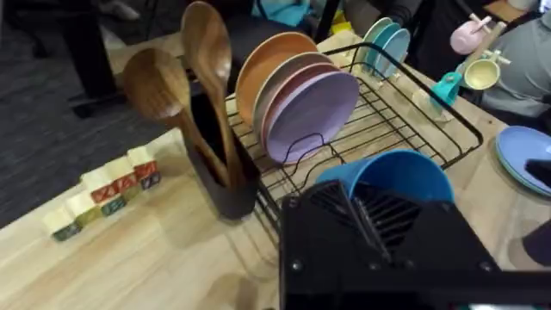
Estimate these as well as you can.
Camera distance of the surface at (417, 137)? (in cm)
64.6 centimeters.
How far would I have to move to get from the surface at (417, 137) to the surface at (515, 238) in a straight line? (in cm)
24.1 centimeters.
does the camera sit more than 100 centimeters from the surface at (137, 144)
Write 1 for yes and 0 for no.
1
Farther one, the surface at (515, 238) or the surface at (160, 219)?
The surface at (515, 238).
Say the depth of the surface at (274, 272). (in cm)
43.1 centimeters.
